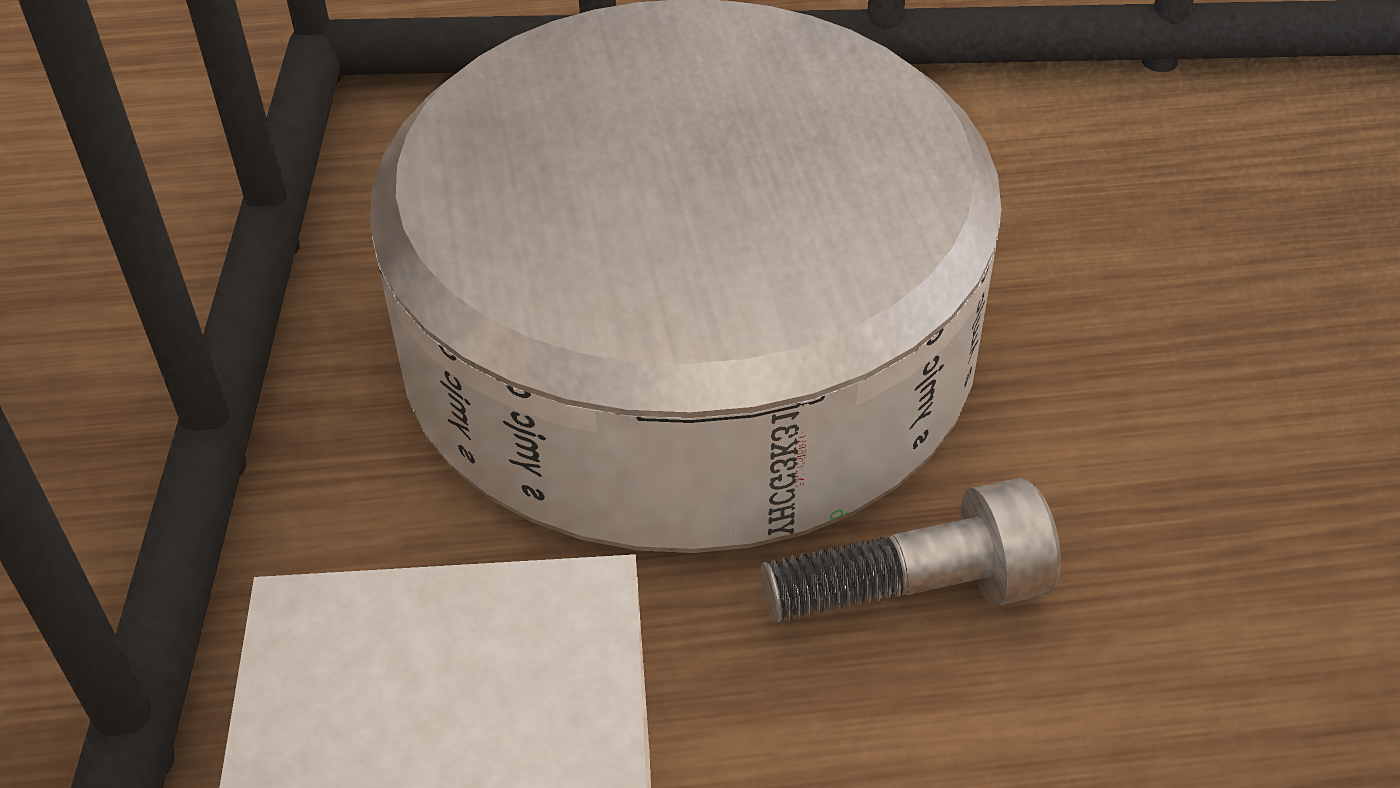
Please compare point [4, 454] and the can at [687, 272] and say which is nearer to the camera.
I'd say point [4, 454].
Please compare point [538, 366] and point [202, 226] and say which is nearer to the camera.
I'd say point [538, 366].
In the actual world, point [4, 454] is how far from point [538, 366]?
Somewhere around 6.2 cm.
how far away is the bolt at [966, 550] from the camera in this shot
Maybe 19.1 cm.
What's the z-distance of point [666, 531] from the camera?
Roughly 19.7 cm.
